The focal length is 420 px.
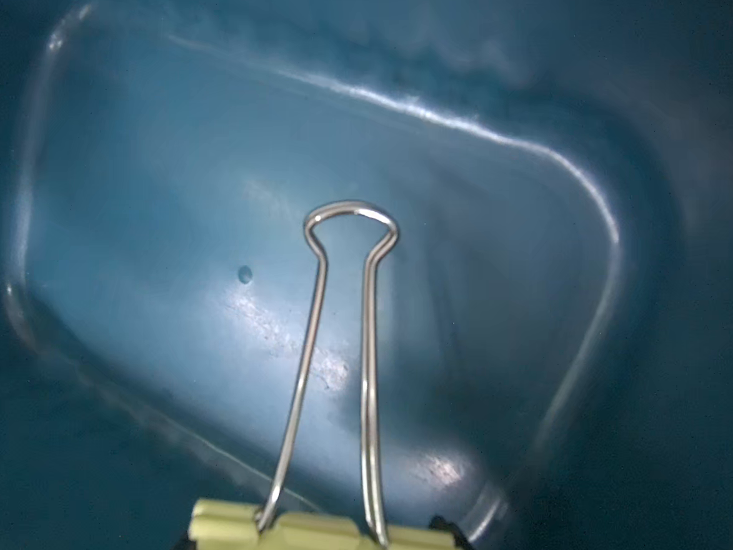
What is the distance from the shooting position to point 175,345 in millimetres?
152

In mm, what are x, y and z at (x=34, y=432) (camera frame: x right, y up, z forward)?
(-126, -56, 142)

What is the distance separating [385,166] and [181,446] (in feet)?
0.40

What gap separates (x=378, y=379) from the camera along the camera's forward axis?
0.14m

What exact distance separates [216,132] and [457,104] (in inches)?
3.05

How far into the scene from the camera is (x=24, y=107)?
154 mm

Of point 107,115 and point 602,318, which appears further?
point 107,115

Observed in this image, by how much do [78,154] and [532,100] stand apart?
0.16 m

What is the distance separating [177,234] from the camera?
0.485 ft

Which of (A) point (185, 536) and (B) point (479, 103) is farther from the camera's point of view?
(B) point (479, 103)

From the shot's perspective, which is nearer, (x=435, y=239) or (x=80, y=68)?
(x=435, y=239)

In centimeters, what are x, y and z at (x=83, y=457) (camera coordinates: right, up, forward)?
(-10.5, -6.3, 14.0)

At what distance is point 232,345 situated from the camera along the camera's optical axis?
0.482 ft

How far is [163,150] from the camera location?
0.482 feet

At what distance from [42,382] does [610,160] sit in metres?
0.21

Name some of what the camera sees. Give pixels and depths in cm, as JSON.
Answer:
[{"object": "box floor", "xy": [249, 250], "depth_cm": 14.2}]

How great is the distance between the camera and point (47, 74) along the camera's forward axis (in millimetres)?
155

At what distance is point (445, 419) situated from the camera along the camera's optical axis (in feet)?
0.44
